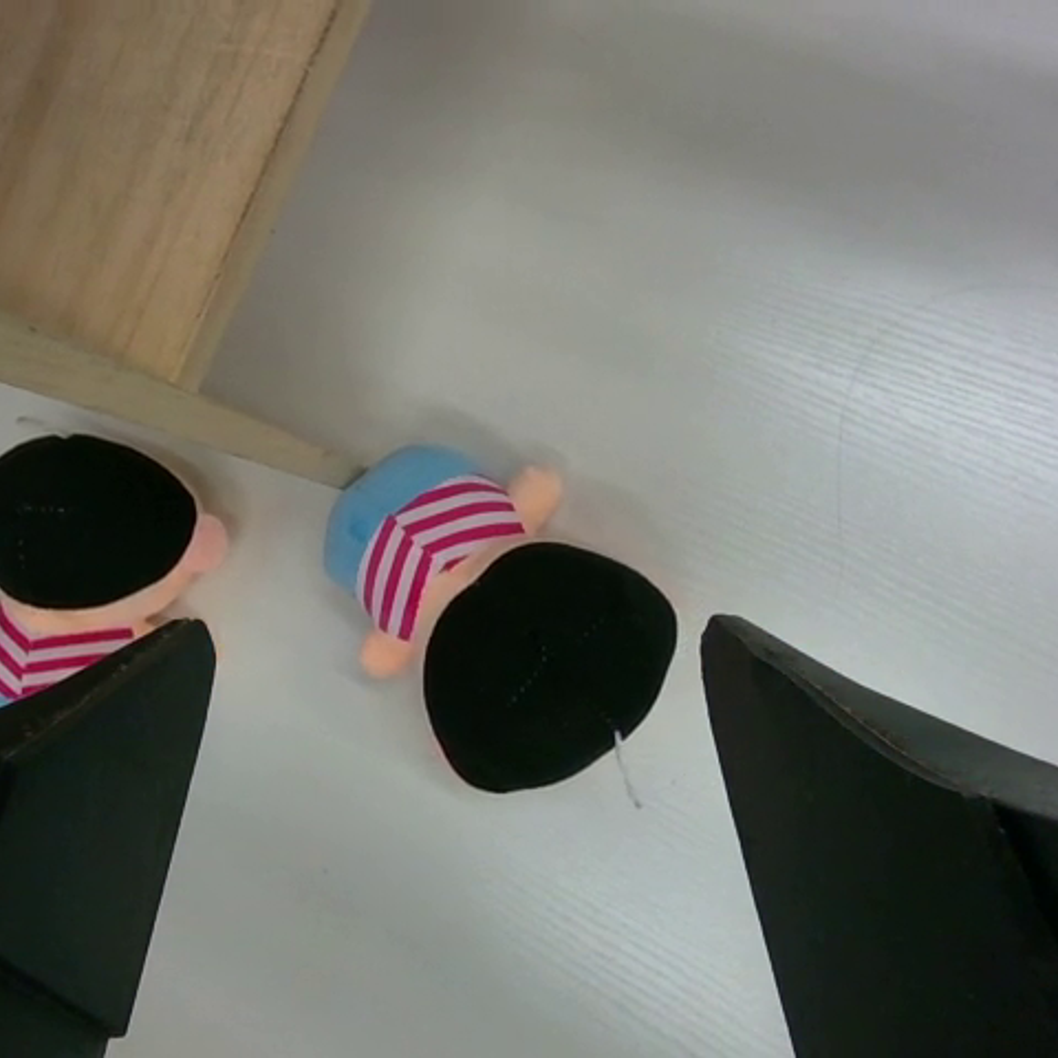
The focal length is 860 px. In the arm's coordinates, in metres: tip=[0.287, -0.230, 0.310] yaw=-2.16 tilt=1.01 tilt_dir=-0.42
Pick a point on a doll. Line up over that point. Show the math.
Doll: pixel (547, 640)
Where the gripper would land: (589, 635)
Gap right in the image ≈ -0.017 m
Gap up in the image ≈ -0.002 m
Image right, in the arm's axes = (cos(yaw), sin(yaw)) = (cos(-2.16), sin(-2.16)) = (-0.556, -0.831)
Image up, in the arm's axes = (-sin(yaw), cos(yaw)) = (0.831, -0.556)
Move = gap right × image right + gap up × image up = -0.017 × (-0.556, -0.831) + (-0.002) × (0.831, -0.556) = (0.008, 0.015) m
New position = tip + move = (0.287, -0.230) + (0.008, 0.015) = (0.295, -0.215) m
Length of the move = √(0.008² + 0.015²) = 0.017 m
Lined up before moving (within 0.02 m)? 0.017 < 0.02, so yes
